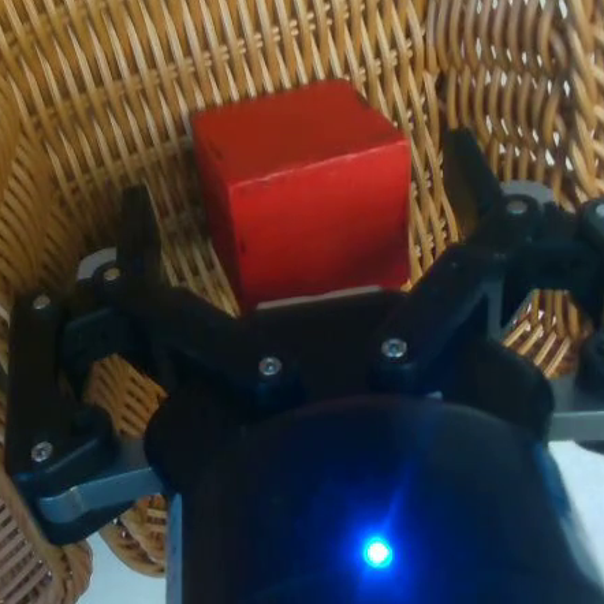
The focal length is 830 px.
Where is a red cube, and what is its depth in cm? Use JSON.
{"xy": [306, 170], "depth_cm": 22.1}
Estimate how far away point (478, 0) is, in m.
0.248
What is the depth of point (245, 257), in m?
0.233
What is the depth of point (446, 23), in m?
0.259
